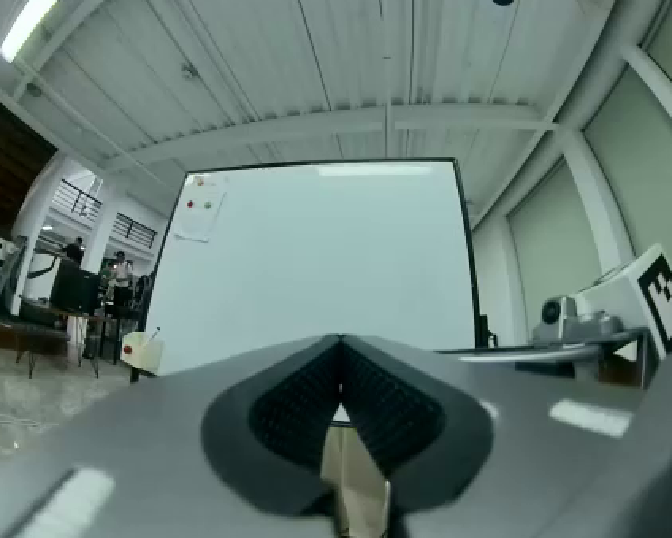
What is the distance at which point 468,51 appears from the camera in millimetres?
940

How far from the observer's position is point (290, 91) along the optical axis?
1.368 m

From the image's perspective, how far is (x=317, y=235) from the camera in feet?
2.211

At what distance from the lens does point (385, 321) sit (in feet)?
1.957

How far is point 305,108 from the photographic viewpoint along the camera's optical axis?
152.0 centimetres

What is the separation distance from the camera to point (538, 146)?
1.522 metres

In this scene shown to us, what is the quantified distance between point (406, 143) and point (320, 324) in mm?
1815

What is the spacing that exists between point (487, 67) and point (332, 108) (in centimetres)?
113.2

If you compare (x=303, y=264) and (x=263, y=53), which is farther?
(x=263, y=53)

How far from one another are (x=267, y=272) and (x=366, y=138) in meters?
1.615

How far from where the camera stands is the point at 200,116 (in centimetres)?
159.1

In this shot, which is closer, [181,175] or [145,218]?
[181,175]

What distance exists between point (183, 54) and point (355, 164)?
1.542 meters

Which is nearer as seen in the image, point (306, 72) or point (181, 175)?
point (306, 72)

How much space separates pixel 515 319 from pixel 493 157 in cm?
181.3

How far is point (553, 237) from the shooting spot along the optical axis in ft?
5.891

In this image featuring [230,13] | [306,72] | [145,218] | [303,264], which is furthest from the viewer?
[145,218]

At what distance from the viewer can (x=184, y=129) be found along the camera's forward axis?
5.672ft

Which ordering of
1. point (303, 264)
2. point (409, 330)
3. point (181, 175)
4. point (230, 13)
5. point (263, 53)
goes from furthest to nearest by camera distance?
1. point (181, 175)
2. point (263, 53)
3. point (230, 13)
4. point (303, 264)
5. point (409, 330)

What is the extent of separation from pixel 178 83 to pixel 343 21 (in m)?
1.286

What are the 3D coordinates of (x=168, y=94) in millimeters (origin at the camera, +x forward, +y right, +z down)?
(1330, -1342, -1296)

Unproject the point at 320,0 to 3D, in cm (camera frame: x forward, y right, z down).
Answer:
(75.3, -9.1, -135.1)

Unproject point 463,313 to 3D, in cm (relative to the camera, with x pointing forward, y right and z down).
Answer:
(56.2, 31.6, 12.0)
